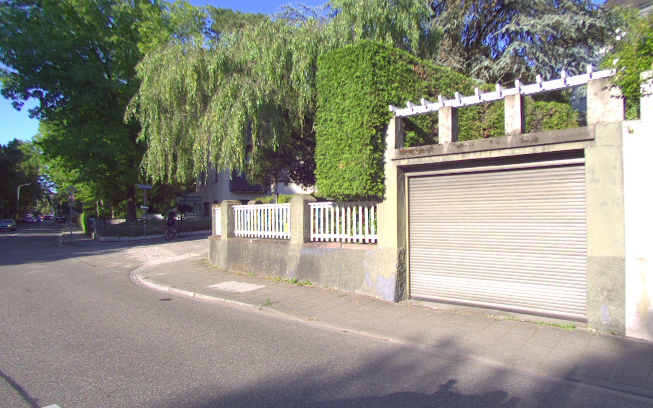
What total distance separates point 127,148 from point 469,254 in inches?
919

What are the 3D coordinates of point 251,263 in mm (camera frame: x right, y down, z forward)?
(-1790, 1395, 10120)

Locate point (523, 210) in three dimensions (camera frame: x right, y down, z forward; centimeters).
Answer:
(305, 11, 650)

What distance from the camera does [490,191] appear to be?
268 inches

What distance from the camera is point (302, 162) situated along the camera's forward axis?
19.0 meters

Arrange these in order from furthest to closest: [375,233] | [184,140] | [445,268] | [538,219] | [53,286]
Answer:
[184,140] → [53,286] → [375,233] → [445,268] → [538,219]

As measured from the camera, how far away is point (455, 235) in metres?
7.21

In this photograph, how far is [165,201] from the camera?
4123cm

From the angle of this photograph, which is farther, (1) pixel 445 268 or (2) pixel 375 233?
(2) pixel 375 233

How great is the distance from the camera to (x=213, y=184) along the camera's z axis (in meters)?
32.7

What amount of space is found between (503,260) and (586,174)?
1.71 m

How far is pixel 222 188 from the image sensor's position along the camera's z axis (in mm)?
30073

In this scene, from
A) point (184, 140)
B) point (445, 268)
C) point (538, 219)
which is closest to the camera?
point (538, 219)

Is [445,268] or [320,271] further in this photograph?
[320,271]

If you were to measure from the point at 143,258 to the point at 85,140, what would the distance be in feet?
35.2

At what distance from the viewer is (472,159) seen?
6687 mm

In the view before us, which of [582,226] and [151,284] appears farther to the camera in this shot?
[151,284]

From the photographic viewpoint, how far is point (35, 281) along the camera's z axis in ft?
34.8

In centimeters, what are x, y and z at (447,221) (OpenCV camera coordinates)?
(209, 28, 727)

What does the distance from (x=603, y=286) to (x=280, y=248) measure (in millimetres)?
6152

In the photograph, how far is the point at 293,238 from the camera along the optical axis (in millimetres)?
9214

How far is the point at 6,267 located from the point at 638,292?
17.2 meters

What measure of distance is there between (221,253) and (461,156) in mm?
7004
